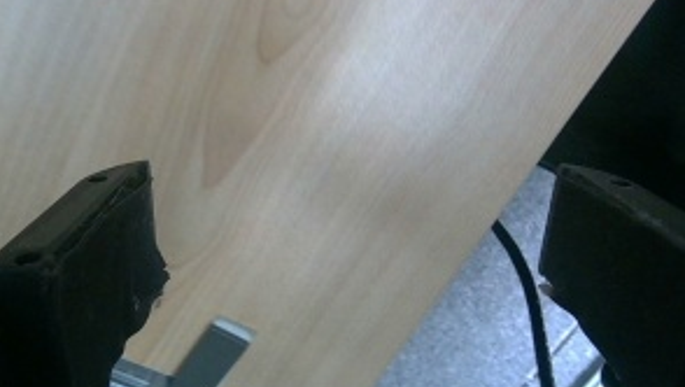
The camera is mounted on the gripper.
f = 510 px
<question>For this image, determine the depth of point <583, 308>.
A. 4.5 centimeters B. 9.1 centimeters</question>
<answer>B</answer>
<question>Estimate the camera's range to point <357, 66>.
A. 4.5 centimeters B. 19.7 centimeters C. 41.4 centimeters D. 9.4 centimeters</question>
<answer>B</answer>
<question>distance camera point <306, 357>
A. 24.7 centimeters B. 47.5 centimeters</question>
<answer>A</answer>
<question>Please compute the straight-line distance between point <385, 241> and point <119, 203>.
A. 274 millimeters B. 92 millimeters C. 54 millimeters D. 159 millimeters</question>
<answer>D</answer>
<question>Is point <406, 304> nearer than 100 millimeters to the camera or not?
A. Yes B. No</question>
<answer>B</answer>
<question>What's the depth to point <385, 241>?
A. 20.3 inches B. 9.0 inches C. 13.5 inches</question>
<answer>B</answer>
